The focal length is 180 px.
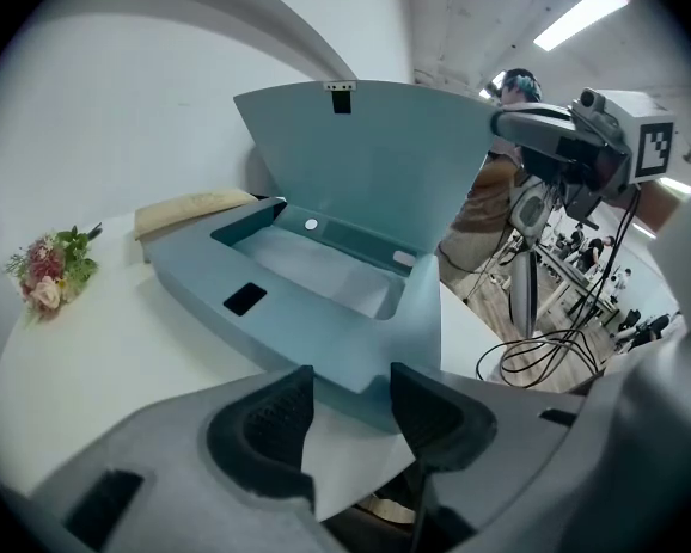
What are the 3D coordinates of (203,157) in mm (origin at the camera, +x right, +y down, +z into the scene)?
(-552, -463, 516)

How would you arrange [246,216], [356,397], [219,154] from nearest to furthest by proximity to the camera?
[356,397] → [246,216] → [219,154]

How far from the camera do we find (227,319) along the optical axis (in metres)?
0.114

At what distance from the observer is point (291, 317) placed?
12.8 centimetres

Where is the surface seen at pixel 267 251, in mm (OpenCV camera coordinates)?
(-121, -39, 265)

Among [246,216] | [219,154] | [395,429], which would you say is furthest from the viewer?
[219,154]

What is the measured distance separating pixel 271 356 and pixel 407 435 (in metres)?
0.097

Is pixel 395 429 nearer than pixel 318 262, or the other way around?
pixel 395 429

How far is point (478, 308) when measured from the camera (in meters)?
1.497

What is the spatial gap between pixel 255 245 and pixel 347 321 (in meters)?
0.215

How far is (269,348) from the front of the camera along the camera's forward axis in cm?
10.9

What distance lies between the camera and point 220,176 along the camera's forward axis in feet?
2.086

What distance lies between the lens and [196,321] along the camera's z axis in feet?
0.530

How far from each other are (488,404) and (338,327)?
0.340ft

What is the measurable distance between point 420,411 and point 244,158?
103.9cm

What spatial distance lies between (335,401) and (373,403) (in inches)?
1.26

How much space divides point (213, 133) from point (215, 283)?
787 millimetres

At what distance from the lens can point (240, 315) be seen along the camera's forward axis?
0.391 ft

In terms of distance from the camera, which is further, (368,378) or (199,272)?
(199,272)

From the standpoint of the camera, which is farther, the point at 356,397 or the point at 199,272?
the point at 199,272

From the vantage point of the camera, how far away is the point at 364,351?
119 mm

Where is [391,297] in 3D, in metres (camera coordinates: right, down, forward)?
(0.067, 0.031, 0.255)

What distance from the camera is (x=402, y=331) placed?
14.0cm
